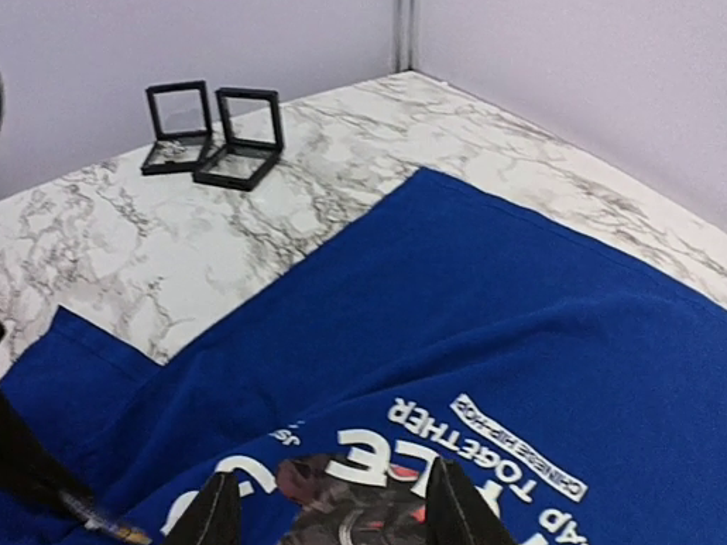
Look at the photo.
<question>Am I right that the spot at pixel (x=381, y=57) is closer to the camera than the spot at pixel (x=10, y=377), or not?
1: No
2: Yes</question>
<answer>1: No</answer>
<question>Am I right that the spot at pixel (x=78, y=57) is closer to the camera than the spot at pixel (x=290, y=517), or not?
1: No
2: Yes</question>
<answer>1: No</answer>
<question>Am I right that the spot at pixel (x=237, y=151) is closer to the camera than the spot at pixel (x=607, y=476), or not?
1: Yes
2: No</question>
<answer>2: No</answer>
<question>So how far away from us is the spot at pixel (x=143, y=477) in this picture?
1: 128 mm
2: 74 mm
3: 388 mm
4: 223 mm</question>
<answer>4: 223 mm</answer>
<question>What is the distance between the spot at pixel (x=10, y=377) and the spot at pixel (x=290, y=517), measured point to point?
1: 320 mm
2: 215 mm</question>
<answer>2: 215 mm</answer>
